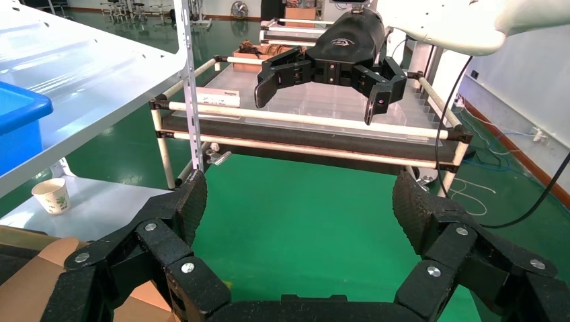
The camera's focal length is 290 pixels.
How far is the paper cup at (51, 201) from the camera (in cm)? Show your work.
Real span ≈ 9.0 cm
Edge pixels: (46, 180), (55, 214)
Span in the image = √((55 - 46)² + (214 - 180)²) = 35 px
Distance = focal length × real span / span in the image = 290 × 9.0 / 35 = 74.6 cm
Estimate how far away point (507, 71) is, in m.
2.606
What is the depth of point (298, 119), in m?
0.954
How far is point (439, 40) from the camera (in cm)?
51.2
